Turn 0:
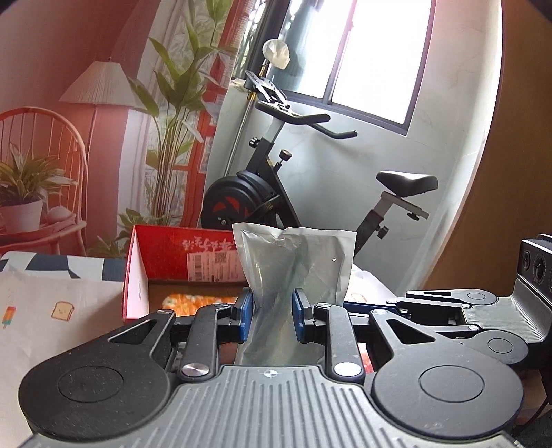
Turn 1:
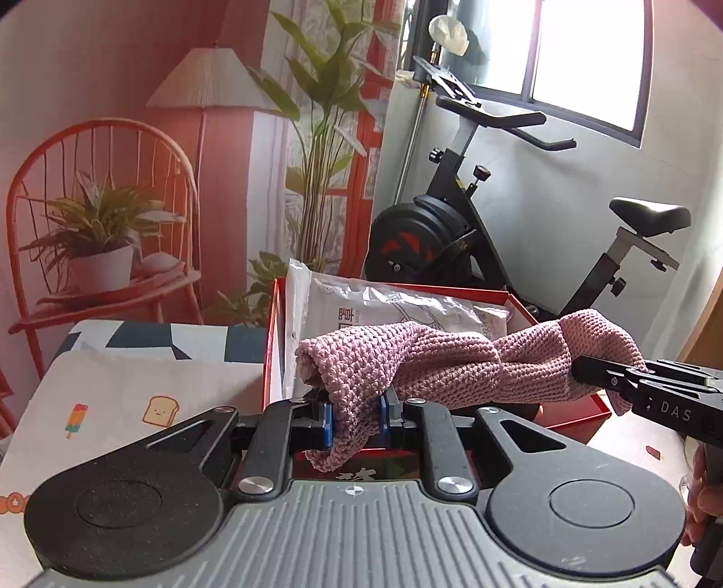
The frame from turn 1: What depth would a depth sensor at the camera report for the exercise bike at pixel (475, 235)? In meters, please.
0.995 m
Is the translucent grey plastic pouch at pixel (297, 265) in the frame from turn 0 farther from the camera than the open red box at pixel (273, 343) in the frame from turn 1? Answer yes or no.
no
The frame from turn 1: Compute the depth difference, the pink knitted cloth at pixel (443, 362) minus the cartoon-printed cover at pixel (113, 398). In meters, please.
-0.154 m
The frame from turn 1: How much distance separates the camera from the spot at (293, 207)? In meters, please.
0.771 m
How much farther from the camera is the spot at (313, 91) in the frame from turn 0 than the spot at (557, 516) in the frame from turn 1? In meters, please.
1.341 m
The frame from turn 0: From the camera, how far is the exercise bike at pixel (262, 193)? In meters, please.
1.177 m
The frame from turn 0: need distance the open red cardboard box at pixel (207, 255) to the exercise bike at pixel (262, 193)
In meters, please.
0.735 m
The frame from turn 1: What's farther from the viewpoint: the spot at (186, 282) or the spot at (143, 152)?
the spot at (186, 282)
